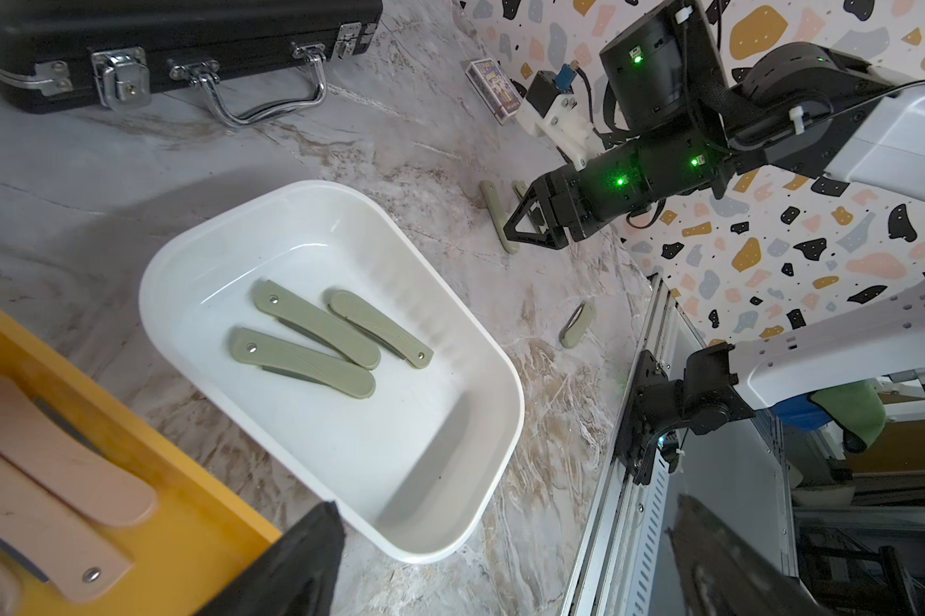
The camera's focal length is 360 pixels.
Pick true or false: in the wrist camera view, the gripper is to the right of the black briefcase.
a. false
b. true
b.
Should a planner that only sees the left half of the picture be able to grasp the black briefcase?
a. no
b. yes
b.
